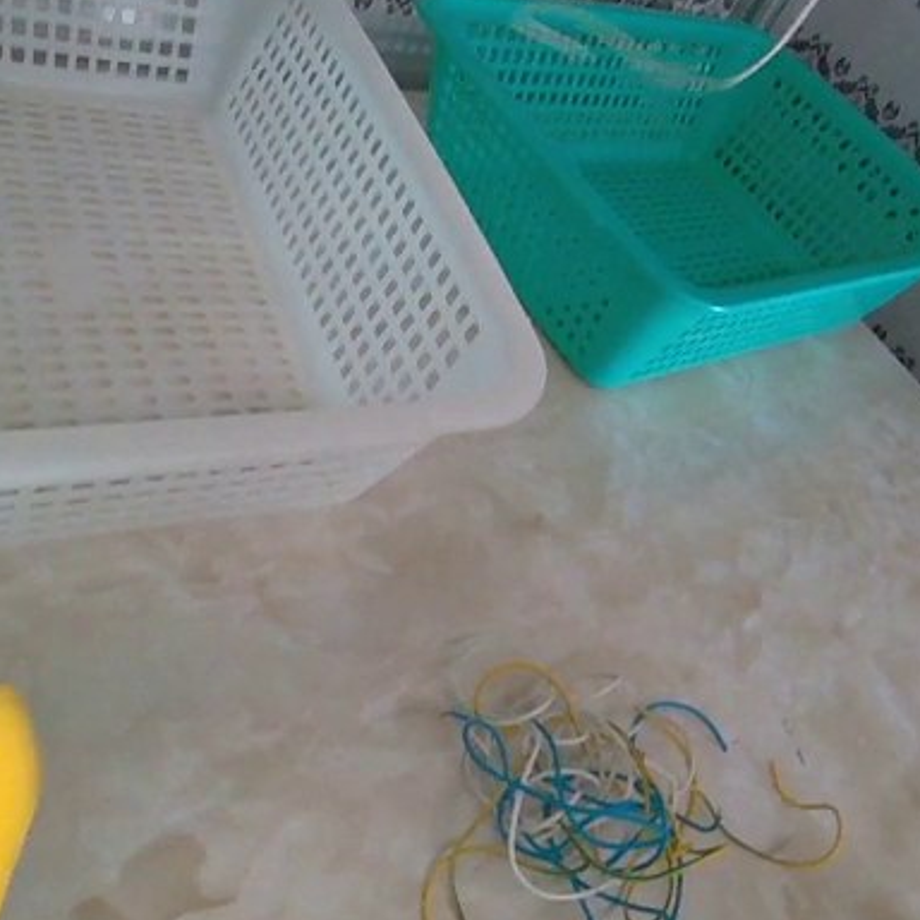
Check: the white basket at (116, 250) lies to the left of the end effector?
Answer: yes
Along the line the hand is pointing, how far ahead of the fingertips does the white basket lie in mm?
Answer: around 346 mm
